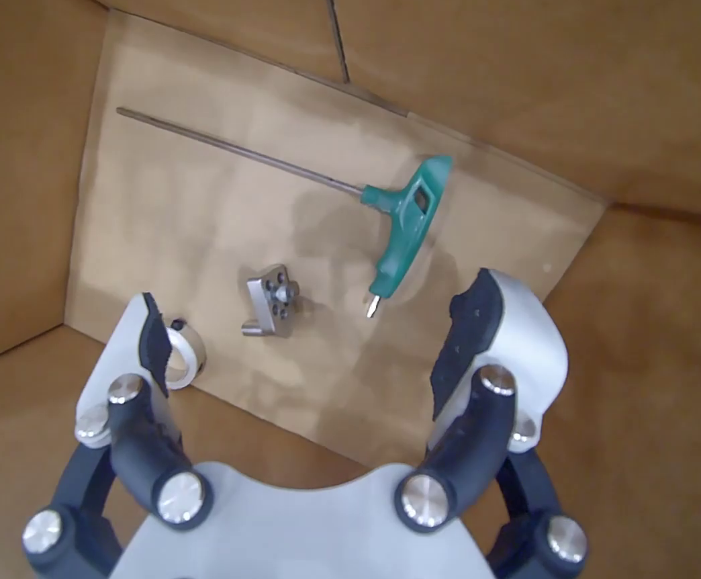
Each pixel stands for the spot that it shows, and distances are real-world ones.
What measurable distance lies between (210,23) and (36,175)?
130 millimetres

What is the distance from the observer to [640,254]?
0.137 meters

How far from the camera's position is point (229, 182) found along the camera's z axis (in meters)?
0.175

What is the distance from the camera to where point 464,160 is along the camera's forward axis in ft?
0.541

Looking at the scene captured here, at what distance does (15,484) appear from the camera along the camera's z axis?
0.401 ft

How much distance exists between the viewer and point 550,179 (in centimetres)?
16.6

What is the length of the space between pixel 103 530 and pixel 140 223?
0.577 feet

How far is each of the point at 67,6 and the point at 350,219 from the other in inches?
7.17

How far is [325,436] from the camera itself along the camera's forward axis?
22.9cm

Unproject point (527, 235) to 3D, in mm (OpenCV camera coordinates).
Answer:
(92, -29, 175)

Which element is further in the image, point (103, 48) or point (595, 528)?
point (103, 48)

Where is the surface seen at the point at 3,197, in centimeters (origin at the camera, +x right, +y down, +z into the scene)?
(-18.3, -4.8, 13.9)

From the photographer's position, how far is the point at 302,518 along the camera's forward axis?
57mm

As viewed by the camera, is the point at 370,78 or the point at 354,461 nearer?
the point at 370,78

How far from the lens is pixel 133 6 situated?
0.132m

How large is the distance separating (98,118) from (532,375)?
9.63 inches

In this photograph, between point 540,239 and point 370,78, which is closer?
point 370,78
